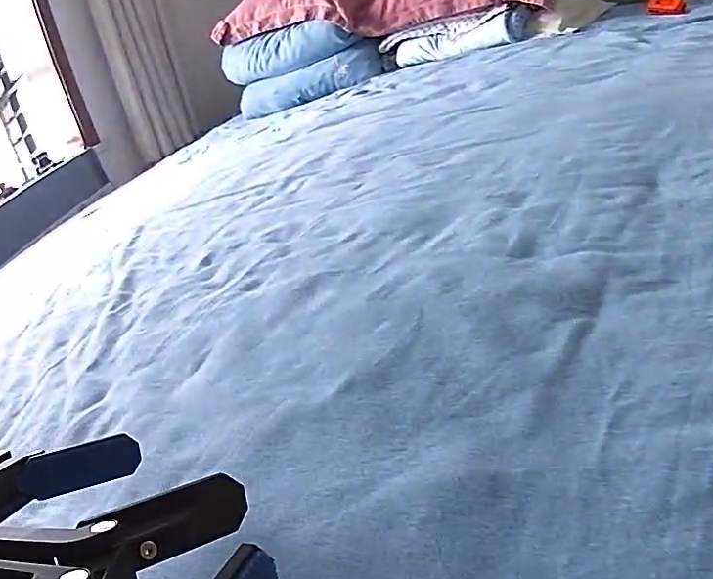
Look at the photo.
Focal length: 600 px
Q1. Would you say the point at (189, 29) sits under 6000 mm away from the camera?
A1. Yes.

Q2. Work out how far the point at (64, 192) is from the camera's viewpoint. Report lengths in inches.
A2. 90.9 in.

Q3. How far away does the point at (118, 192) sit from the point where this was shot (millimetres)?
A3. 1804 mm.

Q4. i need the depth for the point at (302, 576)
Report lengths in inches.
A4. 7.7 in.

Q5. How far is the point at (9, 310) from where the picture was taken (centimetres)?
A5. 95.5 cm.

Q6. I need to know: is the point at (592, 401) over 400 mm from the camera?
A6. No.

